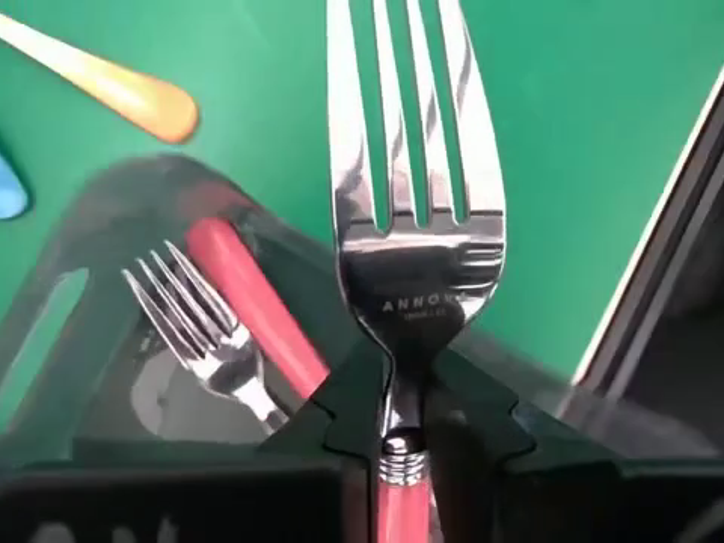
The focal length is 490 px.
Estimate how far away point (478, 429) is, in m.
0.068
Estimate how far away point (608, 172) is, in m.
0.218
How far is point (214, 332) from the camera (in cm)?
18.6
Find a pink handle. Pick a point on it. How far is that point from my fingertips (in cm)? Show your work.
Where the fingertips would meet: at (400, 361), depth ≈ 11.0 cm
Pink handle: at (220, 255), depth ≈ 18.3 cm
Ahead = object depth - fingertip depth = 18.3 - 11.0 = 7.3 cm
Right of the fingertips ≈ -6.0 cm
Down from the fingertips ≈ -2.7 cm
Total distance = √(ahead² + right² + down²) = √(7.3² + (-6.0)² + (-2.7)²) = 9.8 cm
